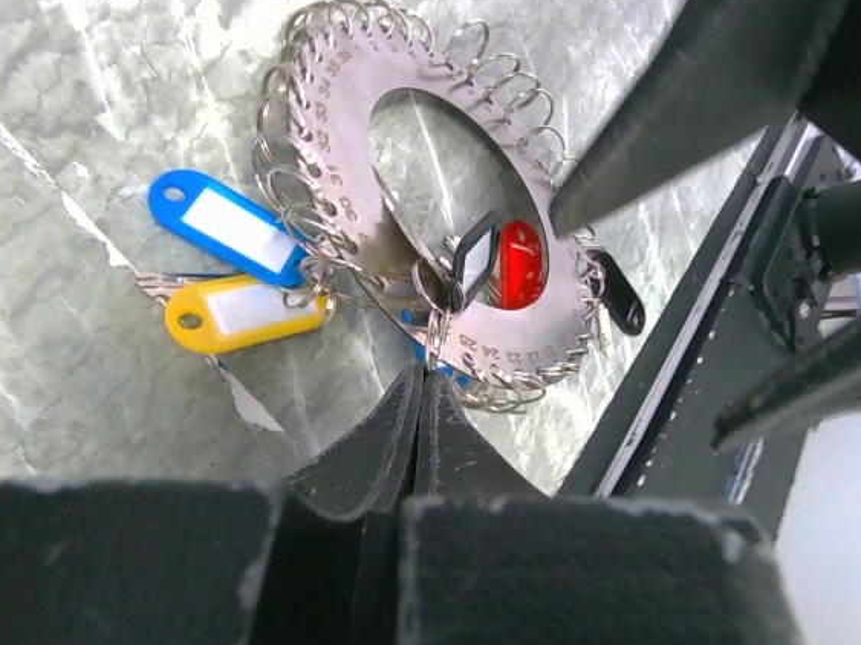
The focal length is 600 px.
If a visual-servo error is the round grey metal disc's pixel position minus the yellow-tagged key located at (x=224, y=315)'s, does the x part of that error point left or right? right
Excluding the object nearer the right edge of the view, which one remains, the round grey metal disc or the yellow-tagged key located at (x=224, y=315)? the yellow-tagged key
